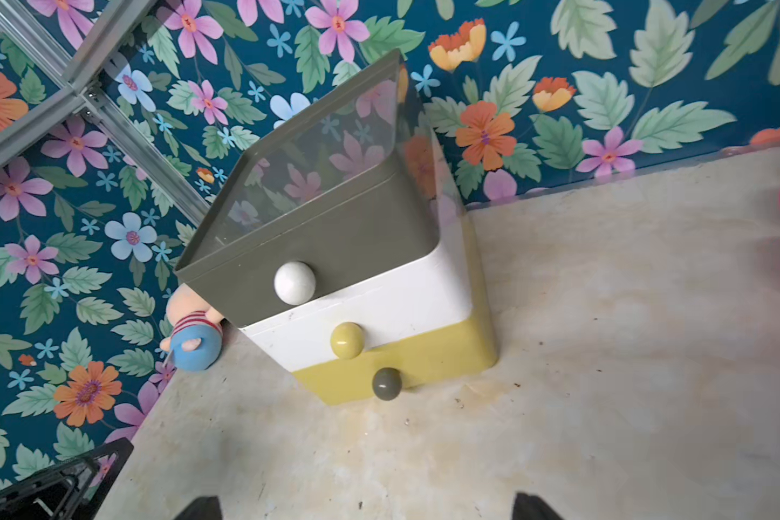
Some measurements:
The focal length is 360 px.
1. What's the fingertip-to-target distance if the target is the white knob seen at 295,281?
6.9 inches
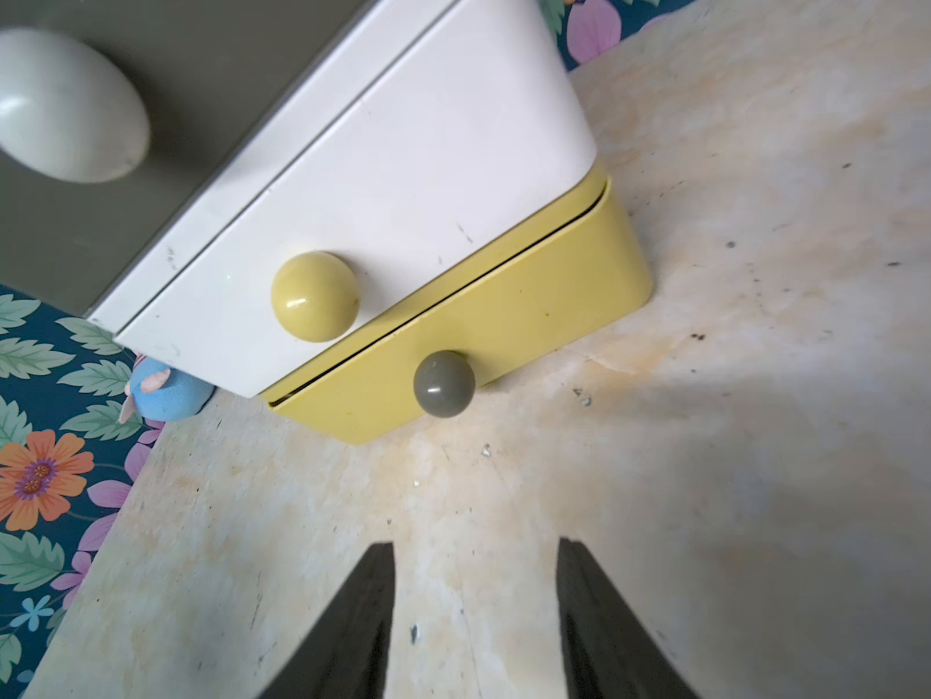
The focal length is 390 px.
2. What's the fingertip-to-target distance if the target is the yellow bottom drawer seen at 492,314?
3.6 inches
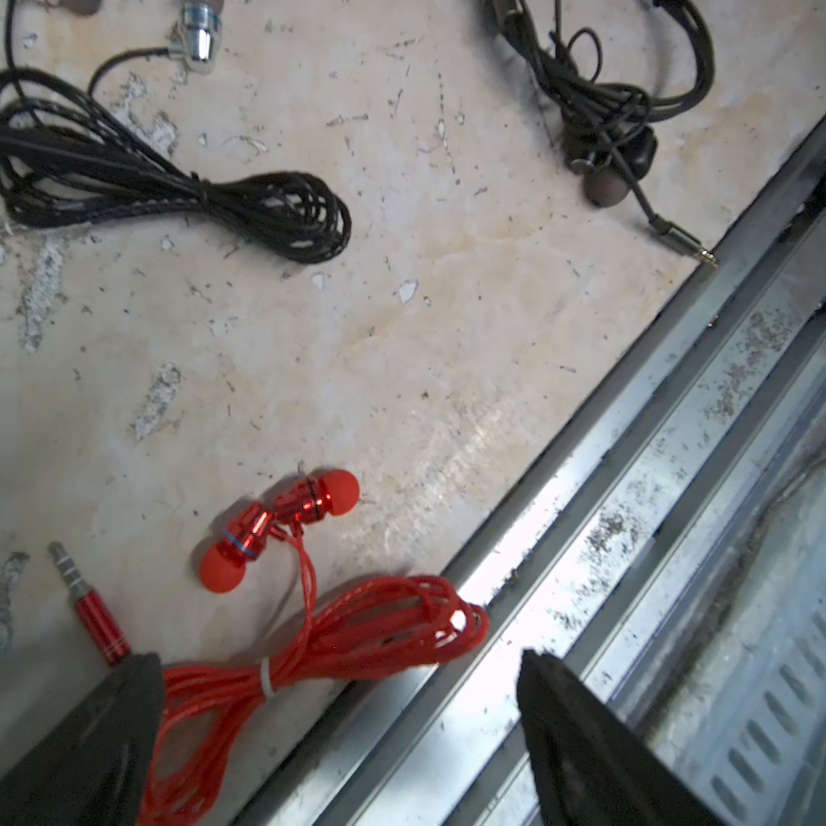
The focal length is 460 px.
3. What's the fingertip-to-target distance if the target is the wired earphones seen at 380,627?
1.2 inches
